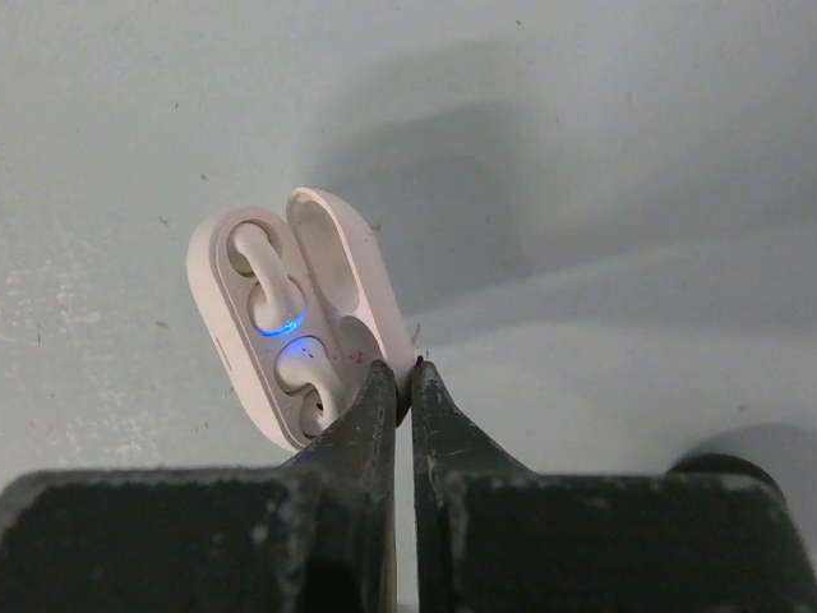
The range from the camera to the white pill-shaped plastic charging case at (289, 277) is 0.133 m.
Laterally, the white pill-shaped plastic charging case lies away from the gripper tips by 0.028 m to the left.
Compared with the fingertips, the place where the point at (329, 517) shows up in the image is lower.
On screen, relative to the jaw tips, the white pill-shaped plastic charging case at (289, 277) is higher.
